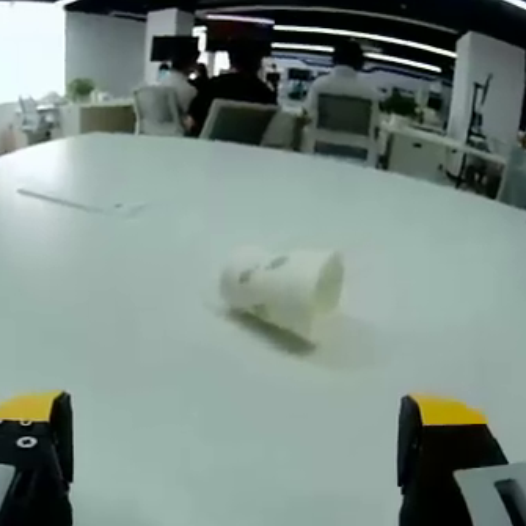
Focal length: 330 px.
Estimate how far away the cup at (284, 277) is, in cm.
26.1
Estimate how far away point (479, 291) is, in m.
0.329
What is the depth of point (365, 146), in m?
2.136
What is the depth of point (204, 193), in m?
0.564
